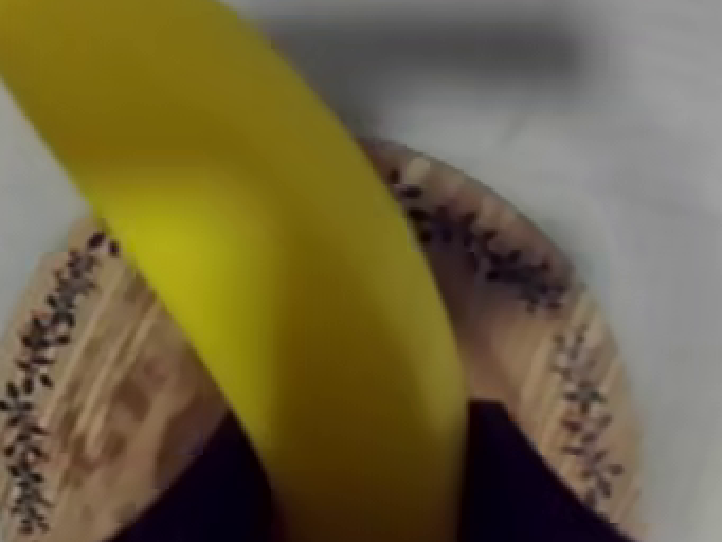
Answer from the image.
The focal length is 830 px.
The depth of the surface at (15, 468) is 37 cm.
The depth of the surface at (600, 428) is 34 cm.
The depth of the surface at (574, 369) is 34 cm.
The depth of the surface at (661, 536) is 35 cm.
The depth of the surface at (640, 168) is 35 cm.
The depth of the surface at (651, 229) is 35 cm.
